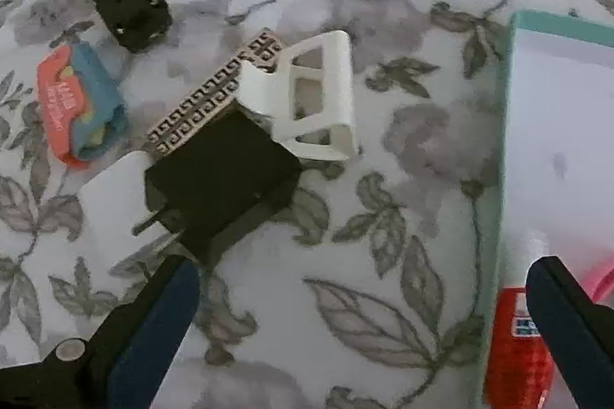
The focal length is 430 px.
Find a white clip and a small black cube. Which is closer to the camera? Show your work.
White clip: at (270, 95), depth ≈ 18.2 cm
Small black cube: at (133, 9), depth ≈ 20.2 cm
Depths: 18.2 < 20.2
Closer to the camera: white clip
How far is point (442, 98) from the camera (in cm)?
20.4
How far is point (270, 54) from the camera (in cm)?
19.9
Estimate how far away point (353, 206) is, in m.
0.19
